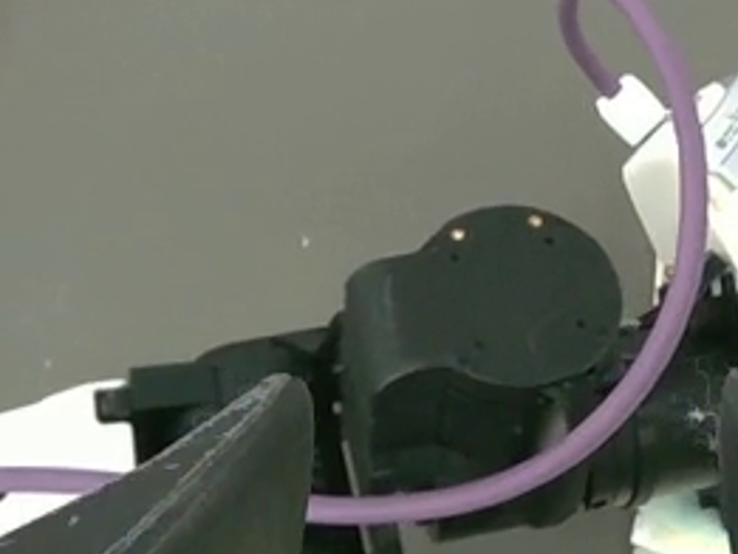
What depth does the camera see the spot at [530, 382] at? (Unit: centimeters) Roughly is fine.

about 28 cm

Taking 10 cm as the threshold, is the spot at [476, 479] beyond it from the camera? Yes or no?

yes

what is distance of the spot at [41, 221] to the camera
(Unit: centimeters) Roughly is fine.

about 69 cm

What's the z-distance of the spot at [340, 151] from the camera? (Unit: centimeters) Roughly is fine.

about 64 cm

